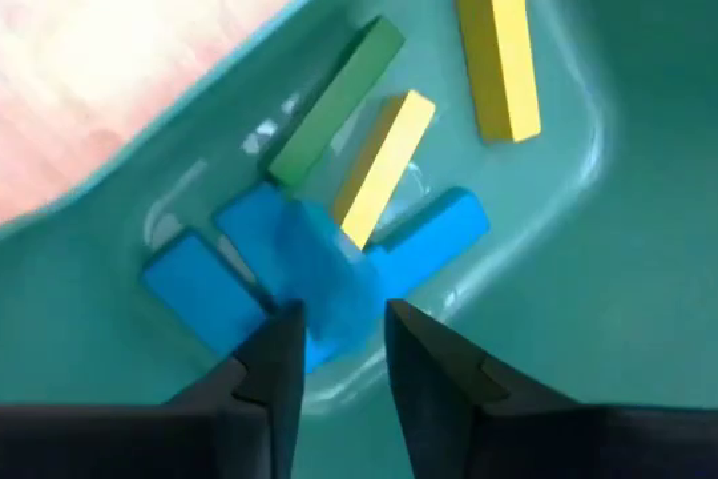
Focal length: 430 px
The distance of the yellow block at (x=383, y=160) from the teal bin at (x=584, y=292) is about 11.4 centimetres.
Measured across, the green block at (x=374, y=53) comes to 1.4 centimetres.
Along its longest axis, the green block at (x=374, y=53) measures 7.5 centimetres.
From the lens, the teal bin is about 19.9 centimetres away.
